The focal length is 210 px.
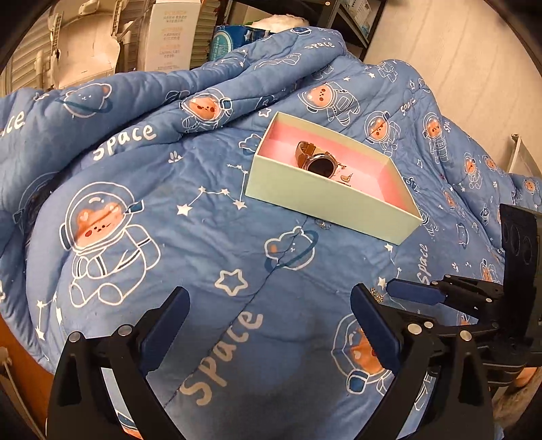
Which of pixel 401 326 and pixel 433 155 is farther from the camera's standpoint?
pixel 433 155

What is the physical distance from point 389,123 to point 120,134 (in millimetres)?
458

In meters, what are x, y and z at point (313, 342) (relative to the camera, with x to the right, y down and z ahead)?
(0.030, 0.080, 0.127)

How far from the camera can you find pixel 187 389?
8.3 cm

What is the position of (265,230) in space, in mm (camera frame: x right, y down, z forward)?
(-4, 2, 183)

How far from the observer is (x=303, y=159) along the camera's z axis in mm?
240

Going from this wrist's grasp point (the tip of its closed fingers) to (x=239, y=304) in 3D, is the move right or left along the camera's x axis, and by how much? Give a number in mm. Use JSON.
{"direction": "left", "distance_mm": 21}

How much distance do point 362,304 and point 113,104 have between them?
0.877 feet

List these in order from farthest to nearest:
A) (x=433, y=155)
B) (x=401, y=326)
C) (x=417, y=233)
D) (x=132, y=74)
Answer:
(x=433, y=155)
(x=417, y=233)
(x=132, y=74)
(x=401, y=326)

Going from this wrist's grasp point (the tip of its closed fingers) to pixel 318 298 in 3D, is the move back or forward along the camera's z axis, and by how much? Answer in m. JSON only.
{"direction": "forward", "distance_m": 0.023}

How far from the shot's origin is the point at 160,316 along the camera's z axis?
0.08 metres

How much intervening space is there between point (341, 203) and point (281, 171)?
0.221 ft

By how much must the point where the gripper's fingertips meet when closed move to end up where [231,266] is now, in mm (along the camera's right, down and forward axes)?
(-29, -6, 19)

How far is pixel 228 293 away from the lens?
0.14 m

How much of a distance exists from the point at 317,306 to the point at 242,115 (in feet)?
0.96

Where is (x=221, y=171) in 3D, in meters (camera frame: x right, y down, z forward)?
(-0.053, -0.061, 0.216)

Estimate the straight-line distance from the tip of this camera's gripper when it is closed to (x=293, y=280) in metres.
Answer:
0.04

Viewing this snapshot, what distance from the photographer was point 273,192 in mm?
200

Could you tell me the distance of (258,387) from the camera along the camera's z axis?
9.6 centimetres

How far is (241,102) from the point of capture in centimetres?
25.8

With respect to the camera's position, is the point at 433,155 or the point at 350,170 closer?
the point at 350,170

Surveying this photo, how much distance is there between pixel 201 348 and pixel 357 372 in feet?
0.36

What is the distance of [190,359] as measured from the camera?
97mm

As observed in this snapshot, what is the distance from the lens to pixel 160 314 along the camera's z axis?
0.253 feet

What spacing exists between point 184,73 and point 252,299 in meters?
0.30

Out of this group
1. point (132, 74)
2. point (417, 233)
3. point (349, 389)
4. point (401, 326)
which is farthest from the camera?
point (417, 233)

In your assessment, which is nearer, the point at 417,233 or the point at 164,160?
the point at 164,160
